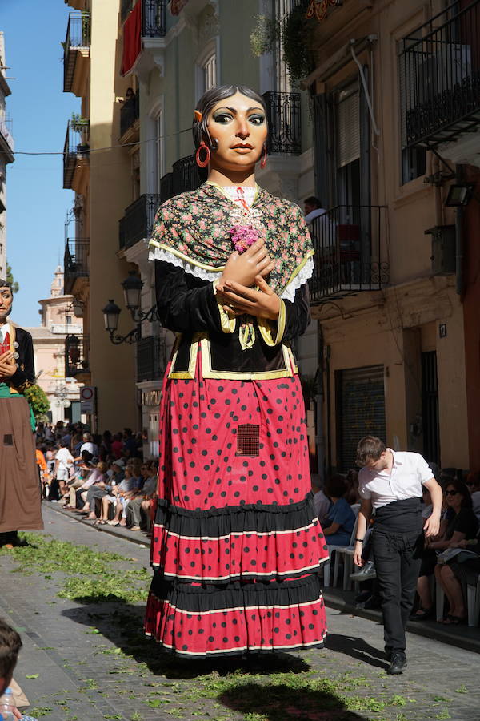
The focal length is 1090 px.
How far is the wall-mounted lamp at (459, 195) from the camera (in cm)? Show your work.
Edge pixels: (446, 195), (472, 195)
Actual size ≈ 29.2 cm
Size in the image = 472 − 446 = 26 px
Distance from the camera = focal length × actual size ÷ size in the image = 1090 × 29.2 ÷ 26 = 1224.2 cm
